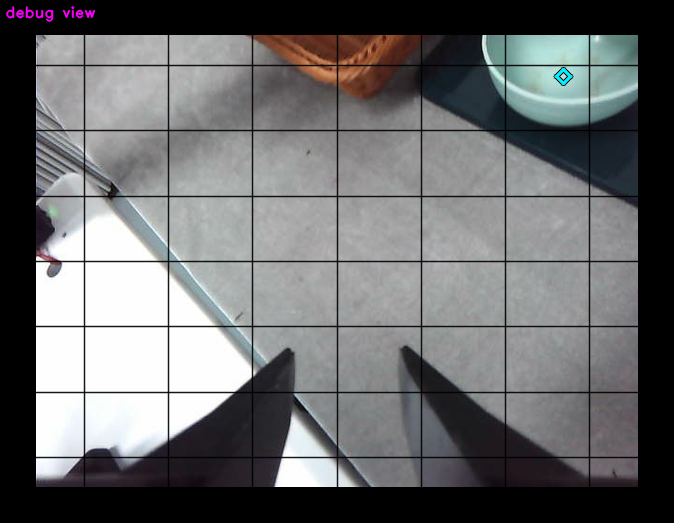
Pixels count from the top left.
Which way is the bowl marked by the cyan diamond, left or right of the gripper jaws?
right
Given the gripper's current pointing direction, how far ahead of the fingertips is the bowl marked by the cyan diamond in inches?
10 inches
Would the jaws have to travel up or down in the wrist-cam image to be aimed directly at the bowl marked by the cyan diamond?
up
